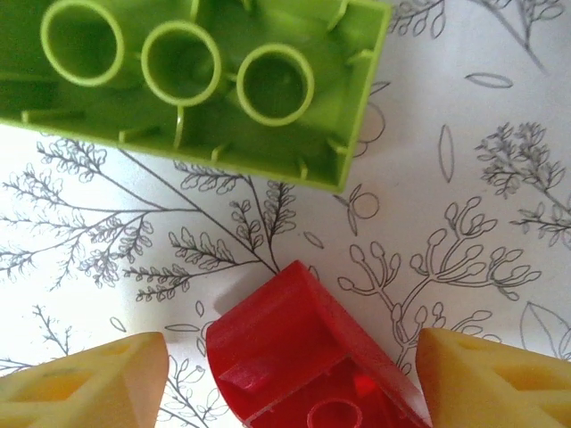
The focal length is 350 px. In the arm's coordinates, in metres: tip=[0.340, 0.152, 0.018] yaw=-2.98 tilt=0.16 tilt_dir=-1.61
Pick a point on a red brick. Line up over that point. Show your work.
Red brick: at (285, 331)
Where the gripper would land: (292, 346)
Error right in the image ≈ -0.002 m
Error up in the image ≈ 0.013 m
Image right, in the arm's axes = (cos(yaw), sin(yaw)) = (cos(-2.98), sin(-2.98)) = (-0.987, -0.161)
Image up, in the arm's axes = (-sin(yaw), cos(yaw)) = (0.161, -0.987)
Move = error right × image right + error up × image up = -0.002 × (-0.987, -0.161) + 0.013 × (0.161, -0.987) = (0.004, -0.013) m
New position = tip + move = (0.340, 0.152) + (0.004, -0.013) = (0.344, 0.139) m
Distance to move = √(0.004² + (-0.013)²) = 0.014 m
Lined up before the move (within 0.02 m)? 0.014 < 0.02, so yes
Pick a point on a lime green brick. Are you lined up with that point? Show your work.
Lime green brick: at (196, 80)
Where the gripper would land: (292, 346)
Error right in the image ≈ -0.019 m
Error up in the image ≈ 0.067 m
Image right, in the arm's axes = (cos(yaw), sin(yaw)) = (cos(-2.98), sin(-2.98)) = (-0.987, -0.161)
Image up, in the arm's axes = (-sin(yaw), cos(yaw)) = (0.161, -0.987)
Move = error right × image right + error up × image up = -0.019 × (-0.987, -0.161) + 0.067 × (0.161, -0.987) = (0.030, -0.063) m
New position = tip + move = (0.340, 0.152) + (0.030, -0.063) = (0.370, 0.089) m
Distance to move = √(0.030² + (-0.063)²) = 0.070 m
Lined up (within 0.02 m)? 0.070 ≥ 0.02, so no
